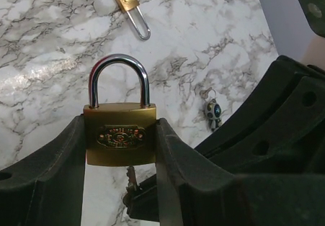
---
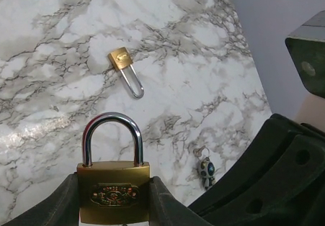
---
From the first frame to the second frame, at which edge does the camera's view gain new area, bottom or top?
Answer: top
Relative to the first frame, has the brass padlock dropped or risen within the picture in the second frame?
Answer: dropped
